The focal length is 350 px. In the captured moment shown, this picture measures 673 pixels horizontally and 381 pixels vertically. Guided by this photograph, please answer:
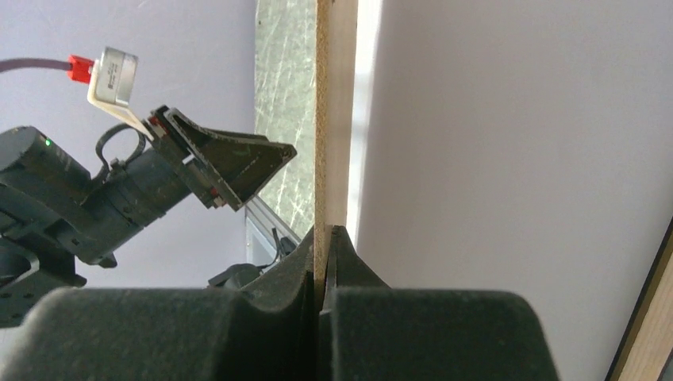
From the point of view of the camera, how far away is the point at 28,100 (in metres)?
0.51

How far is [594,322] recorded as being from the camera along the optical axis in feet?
0.73

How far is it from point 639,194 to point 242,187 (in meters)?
0.29

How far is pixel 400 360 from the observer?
29 millimetres

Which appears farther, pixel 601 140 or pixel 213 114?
pixel 213 114

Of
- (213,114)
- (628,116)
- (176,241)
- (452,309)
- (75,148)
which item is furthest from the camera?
(176,241)

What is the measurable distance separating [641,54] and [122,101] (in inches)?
13.98

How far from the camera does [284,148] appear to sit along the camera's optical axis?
0.34m

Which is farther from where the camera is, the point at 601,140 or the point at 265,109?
the point at 265,109

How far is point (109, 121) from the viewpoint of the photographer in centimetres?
56.9

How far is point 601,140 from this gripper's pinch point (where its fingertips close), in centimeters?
17.6

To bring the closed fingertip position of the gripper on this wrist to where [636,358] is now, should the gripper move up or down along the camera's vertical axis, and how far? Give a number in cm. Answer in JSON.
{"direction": "down", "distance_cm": 8.6}

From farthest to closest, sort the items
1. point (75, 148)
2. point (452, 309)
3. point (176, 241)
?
point (176, 241), point (75, 148), point (452, 309)

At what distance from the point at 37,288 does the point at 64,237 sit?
0.151 ft

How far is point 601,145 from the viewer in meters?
0.20

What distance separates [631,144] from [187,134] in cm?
30.7

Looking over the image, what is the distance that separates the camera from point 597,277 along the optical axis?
0.710 feet

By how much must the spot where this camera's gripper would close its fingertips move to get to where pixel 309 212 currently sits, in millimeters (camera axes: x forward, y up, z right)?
(394, -18, -46)

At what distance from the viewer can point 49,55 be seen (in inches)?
19.60

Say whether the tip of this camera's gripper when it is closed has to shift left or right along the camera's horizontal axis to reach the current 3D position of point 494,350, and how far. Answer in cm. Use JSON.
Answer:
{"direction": "right", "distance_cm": 1.9}

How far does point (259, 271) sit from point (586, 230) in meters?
0.41

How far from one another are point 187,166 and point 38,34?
0.40 metres

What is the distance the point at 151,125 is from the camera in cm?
28.6

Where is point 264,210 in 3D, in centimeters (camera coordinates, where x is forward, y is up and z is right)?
(69.8, -4.4, -15.8)

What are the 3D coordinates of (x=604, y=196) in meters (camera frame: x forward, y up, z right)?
(0.207, -0.005, 0.159)

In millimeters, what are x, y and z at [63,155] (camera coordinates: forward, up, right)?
(265, 26, -217)

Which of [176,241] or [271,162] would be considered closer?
[271,162]
